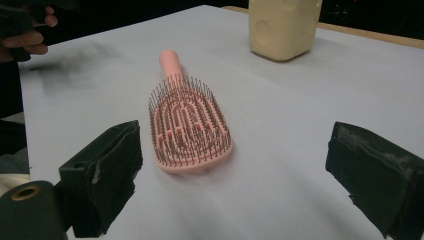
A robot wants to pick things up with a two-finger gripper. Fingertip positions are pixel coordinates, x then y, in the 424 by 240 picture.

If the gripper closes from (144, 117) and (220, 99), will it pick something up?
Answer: Yes

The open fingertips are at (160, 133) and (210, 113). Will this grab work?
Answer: No

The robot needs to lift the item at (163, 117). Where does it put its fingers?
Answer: [[142, 111], [216, 92]]

